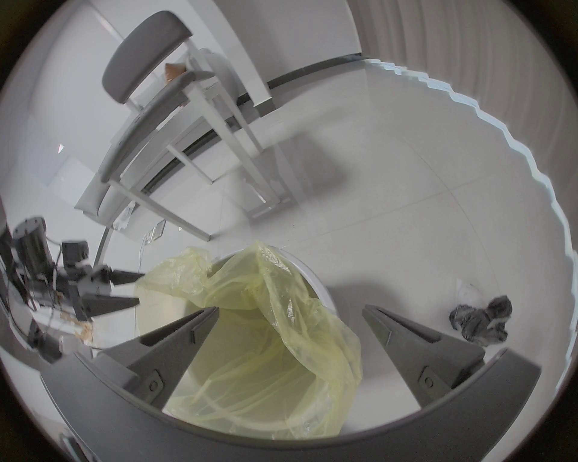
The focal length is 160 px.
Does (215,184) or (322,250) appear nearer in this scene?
(322,250)

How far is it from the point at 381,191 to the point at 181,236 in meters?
0.89

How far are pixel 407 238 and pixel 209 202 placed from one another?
81.9 centimetres

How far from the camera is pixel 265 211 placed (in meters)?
0.55

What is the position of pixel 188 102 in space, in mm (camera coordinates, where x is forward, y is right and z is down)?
(223, -202, -260)

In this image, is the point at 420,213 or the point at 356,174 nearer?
the point at 420,213

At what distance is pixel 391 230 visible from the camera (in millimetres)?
357

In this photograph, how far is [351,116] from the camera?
0.62m

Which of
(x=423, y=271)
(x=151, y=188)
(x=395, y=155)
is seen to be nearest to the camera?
(x=423, y=271)

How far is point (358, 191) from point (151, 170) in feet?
5.33

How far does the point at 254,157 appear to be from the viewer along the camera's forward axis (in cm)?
74.7

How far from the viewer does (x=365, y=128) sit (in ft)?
1.79

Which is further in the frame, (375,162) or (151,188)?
(151,188)

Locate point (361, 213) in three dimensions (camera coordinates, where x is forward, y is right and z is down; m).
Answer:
(0.408, 0.202, -0.050)

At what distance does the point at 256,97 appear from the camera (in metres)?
0.85

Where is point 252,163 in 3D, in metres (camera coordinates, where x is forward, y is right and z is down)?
(0.387, -0.095, -0.180)

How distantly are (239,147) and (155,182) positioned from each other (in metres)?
1.79

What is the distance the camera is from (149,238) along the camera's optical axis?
87.5cm

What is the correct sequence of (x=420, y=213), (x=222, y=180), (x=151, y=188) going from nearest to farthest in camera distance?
(x=420, y=213), (x=222, y=180), (x=151, y=188)

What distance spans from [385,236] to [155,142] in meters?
0.60

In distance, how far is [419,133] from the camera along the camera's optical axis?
43.6 centimetres

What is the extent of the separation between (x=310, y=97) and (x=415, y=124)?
2.399 ft

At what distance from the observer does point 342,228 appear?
41.4 centimetres
